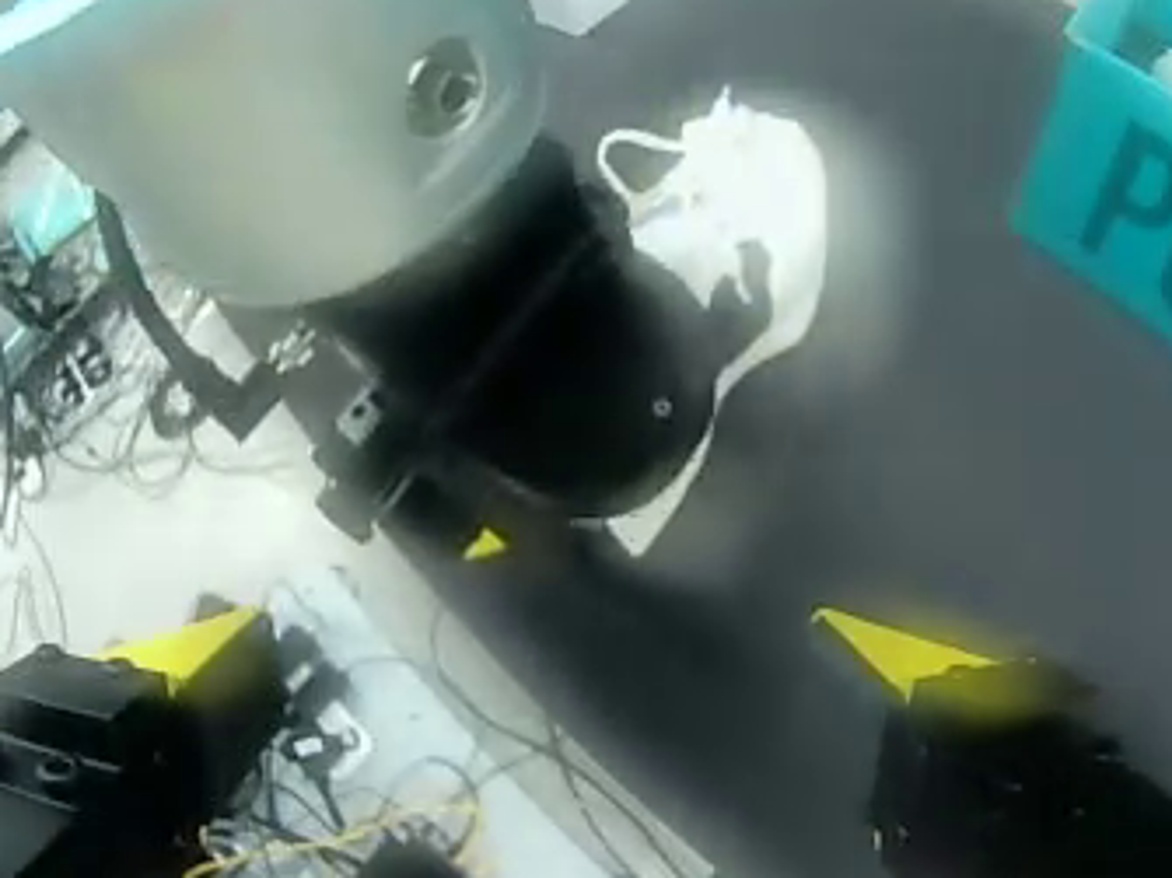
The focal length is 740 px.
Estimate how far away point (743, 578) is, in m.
0.353
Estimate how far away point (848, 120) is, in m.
0.487
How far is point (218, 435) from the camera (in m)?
1.456
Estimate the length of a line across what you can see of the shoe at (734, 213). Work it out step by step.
Physical size ≈ 13.7 cm
Endpoints: (689, 122), (798, 341)
Apparent size = √((798 - 689)² + (341 - 122)²) = 245 px
